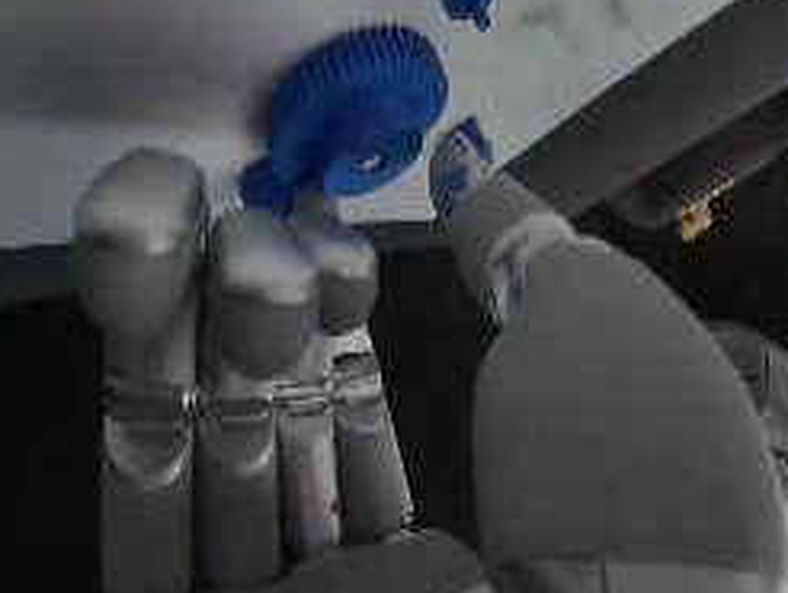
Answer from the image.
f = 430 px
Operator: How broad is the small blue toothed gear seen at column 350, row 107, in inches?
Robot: I'd estimate 2.3in.
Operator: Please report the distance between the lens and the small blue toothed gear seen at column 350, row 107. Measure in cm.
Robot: Approximately 11.9cm.
